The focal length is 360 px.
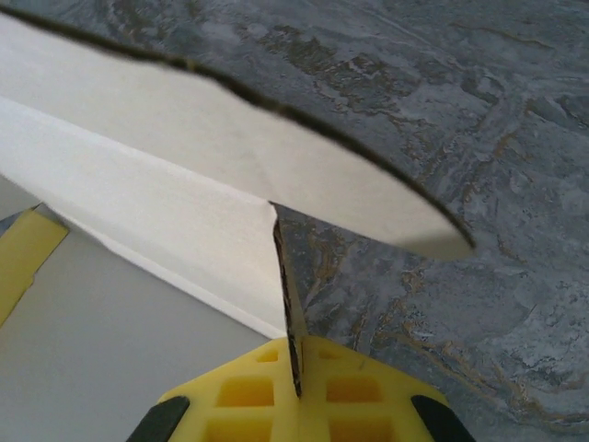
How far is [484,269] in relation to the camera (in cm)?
19.6

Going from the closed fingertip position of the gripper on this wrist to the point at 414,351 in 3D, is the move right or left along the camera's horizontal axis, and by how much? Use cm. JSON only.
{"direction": "right", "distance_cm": 6.2}

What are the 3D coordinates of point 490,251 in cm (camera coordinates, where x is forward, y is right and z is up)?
(19.9, 10.9, -1.7)

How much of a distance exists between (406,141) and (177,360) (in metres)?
0.19

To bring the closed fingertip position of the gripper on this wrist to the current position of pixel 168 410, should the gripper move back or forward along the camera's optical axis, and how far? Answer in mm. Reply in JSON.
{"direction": "back", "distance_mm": 33}

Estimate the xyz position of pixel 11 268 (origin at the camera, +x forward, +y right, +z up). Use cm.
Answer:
(22.9, -18.3, -3.0)

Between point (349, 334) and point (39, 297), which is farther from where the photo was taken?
point (39, 297)

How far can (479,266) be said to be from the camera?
198 mm

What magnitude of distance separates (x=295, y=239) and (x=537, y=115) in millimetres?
166

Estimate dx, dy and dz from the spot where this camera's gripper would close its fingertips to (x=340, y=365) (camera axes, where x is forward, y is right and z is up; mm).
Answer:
(-18, 8, 5)

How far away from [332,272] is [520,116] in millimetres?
150

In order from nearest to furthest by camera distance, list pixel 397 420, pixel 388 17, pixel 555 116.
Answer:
pixel 397 420
pixel 555 116
pixel 388 17

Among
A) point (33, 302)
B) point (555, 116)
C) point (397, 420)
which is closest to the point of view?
point (397, 420)

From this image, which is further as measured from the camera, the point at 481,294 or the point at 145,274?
the point at 145,274

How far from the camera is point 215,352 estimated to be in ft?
0.68

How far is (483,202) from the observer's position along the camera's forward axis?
207mm

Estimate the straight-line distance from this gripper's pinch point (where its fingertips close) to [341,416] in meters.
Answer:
0.04

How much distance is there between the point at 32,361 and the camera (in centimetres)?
22.3

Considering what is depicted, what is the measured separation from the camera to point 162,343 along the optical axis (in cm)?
21.3

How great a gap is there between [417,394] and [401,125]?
19.6cm

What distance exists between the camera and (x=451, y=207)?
0.687 feet

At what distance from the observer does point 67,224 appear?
229 mm

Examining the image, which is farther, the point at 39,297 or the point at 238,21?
the point at 238,21

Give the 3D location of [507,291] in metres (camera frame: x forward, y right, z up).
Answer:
(0.191, 0.114, -0.038)

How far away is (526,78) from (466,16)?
0.06m

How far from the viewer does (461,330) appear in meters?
0.19

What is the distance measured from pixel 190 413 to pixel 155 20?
325mm
